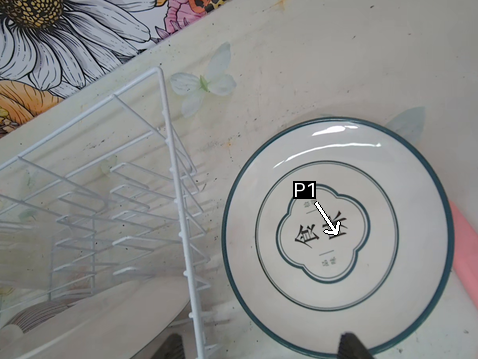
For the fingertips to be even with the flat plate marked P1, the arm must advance 5.6 in.
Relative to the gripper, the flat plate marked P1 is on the right.
